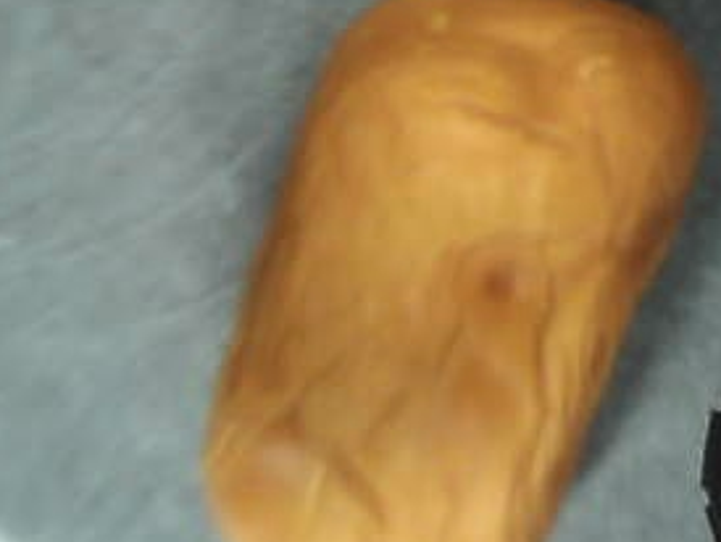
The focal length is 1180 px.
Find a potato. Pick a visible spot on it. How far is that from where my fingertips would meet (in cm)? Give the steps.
Where the fingertips would meet: at (294, 457), depth ≈ 12.3 cm
Potato: at (493, 161), depth ≈ 13.0 cm
Forward = object depth - fingertip depth = 13.0 - 12.3 = 0.7 cm
Right of the fingertips ≈ 2.2 cm
Down from the fingertips ≈ -3.1 cm
Total distance = √(forward² + right² + down²) = √(0.7² + 2.2² + (-3.1)²) = 3.9 cm
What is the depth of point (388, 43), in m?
0.138
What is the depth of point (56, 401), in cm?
19.8
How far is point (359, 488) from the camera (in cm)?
13.8
